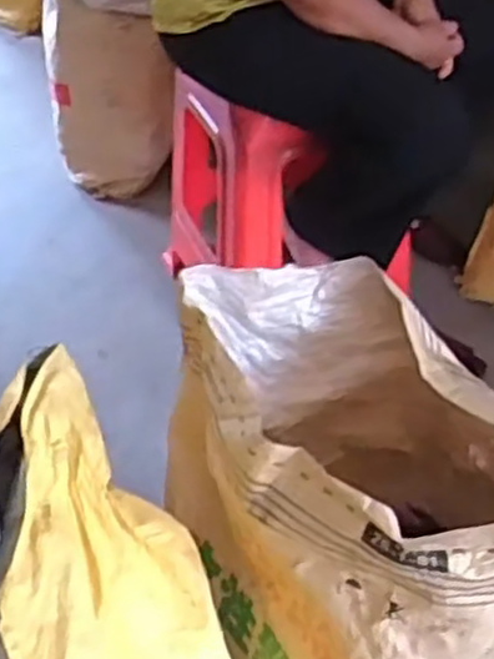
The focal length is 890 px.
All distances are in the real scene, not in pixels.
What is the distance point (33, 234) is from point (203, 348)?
150.6 cm

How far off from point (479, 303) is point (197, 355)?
50.76 inches

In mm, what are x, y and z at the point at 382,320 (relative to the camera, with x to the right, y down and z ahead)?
(138, -8, 902)

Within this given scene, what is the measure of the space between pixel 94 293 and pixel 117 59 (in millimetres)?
525

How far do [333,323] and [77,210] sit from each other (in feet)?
4.855

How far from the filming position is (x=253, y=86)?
4.740 feet

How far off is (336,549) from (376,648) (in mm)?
95

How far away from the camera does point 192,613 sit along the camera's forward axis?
806mm

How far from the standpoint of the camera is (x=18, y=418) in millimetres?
819

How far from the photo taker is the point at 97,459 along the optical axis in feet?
2.731

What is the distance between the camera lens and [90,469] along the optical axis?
32.39 inches

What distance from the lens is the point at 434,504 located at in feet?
3.381

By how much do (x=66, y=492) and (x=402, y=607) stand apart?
0.319 metres

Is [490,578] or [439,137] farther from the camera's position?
[439,137]

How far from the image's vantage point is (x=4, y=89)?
107.27 inches

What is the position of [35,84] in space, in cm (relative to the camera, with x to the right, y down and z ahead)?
(-61.6, -71.2, 272.0)

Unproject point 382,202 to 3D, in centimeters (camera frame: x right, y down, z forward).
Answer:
(24.0, -21.9, 157.8)

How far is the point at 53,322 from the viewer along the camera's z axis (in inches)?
81.91

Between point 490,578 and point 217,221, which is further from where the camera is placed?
point 217,221

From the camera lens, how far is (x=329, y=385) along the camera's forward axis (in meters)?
0.945
